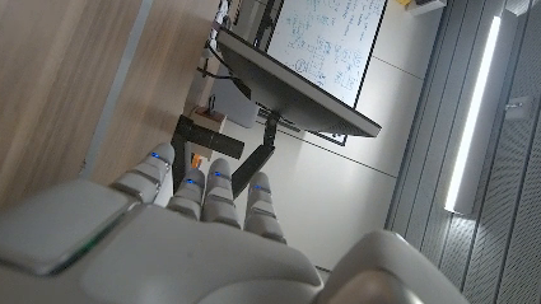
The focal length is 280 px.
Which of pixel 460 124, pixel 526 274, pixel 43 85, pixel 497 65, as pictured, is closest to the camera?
pixel 43 85

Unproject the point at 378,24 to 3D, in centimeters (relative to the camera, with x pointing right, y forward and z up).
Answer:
(88.5, 225.8, 95.5)

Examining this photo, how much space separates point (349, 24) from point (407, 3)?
754 mm

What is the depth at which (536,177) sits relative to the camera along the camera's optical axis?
133.6 cm

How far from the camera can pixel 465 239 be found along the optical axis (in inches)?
62.92

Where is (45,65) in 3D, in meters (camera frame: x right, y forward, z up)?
(-0.121, 0.159, 0.043)

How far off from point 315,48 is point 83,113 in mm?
2148

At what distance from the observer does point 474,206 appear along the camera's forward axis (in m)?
1.616

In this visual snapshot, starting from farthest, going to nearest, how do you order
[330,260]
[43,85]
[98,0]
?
[330,260] → [98,0] → [43,85]

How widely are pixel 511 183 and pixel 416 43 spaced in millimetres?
1498

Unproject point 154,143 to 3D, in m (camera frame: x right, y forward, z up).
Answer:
(-0.161, 0.403, 0.011)

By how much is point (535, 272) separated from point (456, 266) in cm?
42.0

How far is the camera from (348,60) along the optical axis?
2.201m

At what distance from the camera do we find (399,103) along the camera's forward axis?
243.7 centimetres

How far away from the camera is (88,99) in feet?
0.687

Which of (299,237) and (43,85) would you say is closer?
(43,85)

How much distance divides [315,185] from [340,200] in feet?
0.812

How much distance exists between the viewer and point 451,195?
166.1 centimetres

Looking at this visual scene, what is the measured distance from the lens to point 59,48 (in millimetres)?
165

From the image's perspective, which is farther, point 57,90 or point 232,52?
point 232,52

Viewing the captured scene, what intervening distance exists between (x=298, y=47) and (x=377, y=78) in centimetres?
78.4

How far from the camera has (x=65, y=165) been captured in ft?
0.685

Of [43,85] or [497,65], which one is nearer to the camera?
[43,85]
